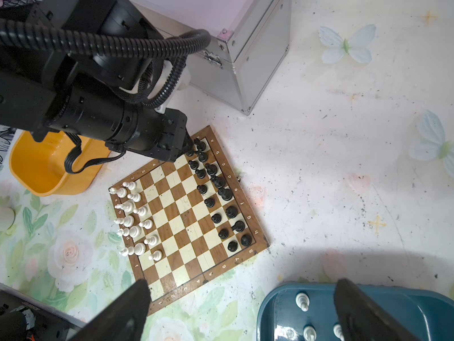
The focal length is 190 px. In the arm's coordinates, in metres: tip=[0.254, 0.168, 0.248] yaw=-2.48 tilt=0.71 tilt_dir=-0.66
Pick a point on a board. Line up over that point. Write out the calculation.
Board: pixel (197, 256)
Where the gripper would land: (268, 244)
Gap right in the picture ≈ -0.122 m
Gap up in the picture ≈ -0.019 m
Picture right, in the arm's axes = (cos(yaw), sin(yaw)) = (cos(-2.48), sin(-2.48)) = (-0.789, -0.614)
Picture up, in the arm's axes = (-sin(yaw), cos(yaw)) = (0.614, -0.789)
Move = gap right * picture right + gap up * picture up = -0.122 * (-0.789, -0.614) + (-0.019) * (0.614, -0.789) = (0.085, 0.090) m
New position = tip + move = (0.254, 0.168) + (0.085, 0.090) = (0.339, 0.258) m
Length of the move = sqrt(0.085^2 + 0.090^2) = 0.124 m
Lined up before moving (within 0.02 m)? 0.124 >= 0.02, so no
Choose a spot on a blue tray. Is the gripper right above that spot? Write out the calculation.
Blue tray: pixel (433, 317)
Where the gripper would land: (268, 244)
Gap right in the picture ≈ 0.217 m
Gap up in the picture ≈ -0.086 m
Picture right, in the arm's axes = (cos(yaw), sin(yaw)) = (cos(-2.48), sin(-2.48)) = (-0.789, -0.614)
Picture up, in the arm's axes = (-sin(yaw), cos(yaw)) = (0.614, -0.789)
Move = gap right * picture right + gap up * picture up = 0.217 * (-0.789, -0.614) + (-0.086) * (0.614, -0.789) = (-0.224, -0.065) m
New position = tip + move = (0.254, 0.168) + (-0.224, -0.065) = (0.030, 0.103) m
Length of the move = sqrt((-0.224)^2 + (-0.065)^2) = 0.233 m
Lined up (within 0.02 m)? 0.233 >= 0.02, so no
